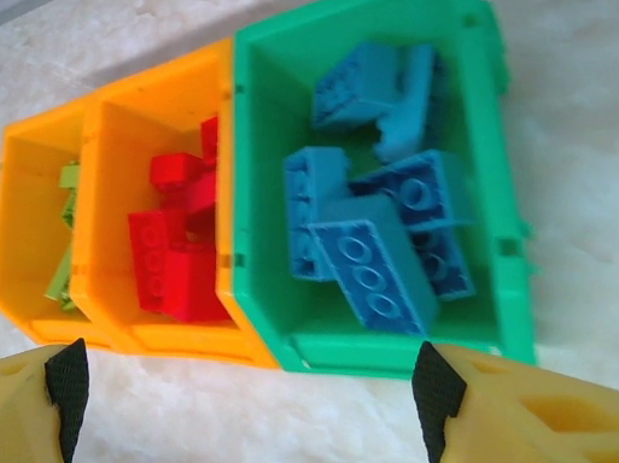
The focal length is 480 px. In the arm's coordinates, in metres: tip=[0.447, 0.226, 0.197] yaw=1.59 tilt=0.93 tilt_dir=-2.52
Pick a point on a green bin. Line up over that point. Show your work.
Green bin: at (368, 358)
Where the gripper would land: (468, 338)
Error right in the image ≈ -0.036 m
Error up in the image ≈ -0.008 m
Image right, in the arm's axes = (cos(yaw), sin(yaw)) = (cos(1.59), sin(1.59)) = (-0.019, 1.000)
Image up, in the arm's axes = (-sin(yaw), cos(yaw)) = (-1.000, -0.019)
Move = error right × image right + error up × image up = -0.036 × (-0.019, 1.000) + (-0.008) × (-1.000, -0.019) = (0.009, -0.036) m
Goal = tip + move = (0.447, 0.226) + (0.009, -0.036) = (0.456, 0.190) m
Distance to move = √(0.009² + (-0.036)²) = 0.037 m
Lined up already (within 0.02 m)? 0.037 ≥ 0.02, so no
